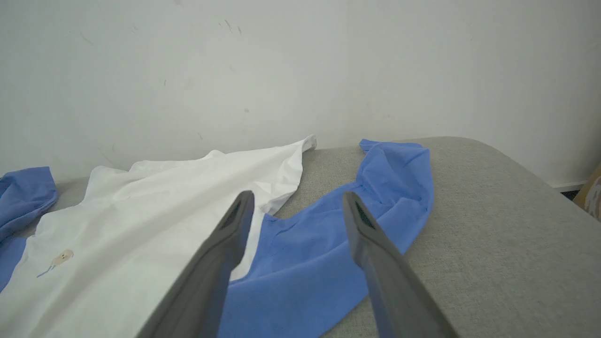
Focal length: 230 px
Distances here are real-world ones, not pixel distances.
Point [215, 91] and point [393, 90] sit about 38.2 cm from each other.
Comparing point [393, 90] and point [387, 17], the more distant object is point [393, 90].
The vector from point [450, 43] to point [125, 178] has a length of 62.4 cm.
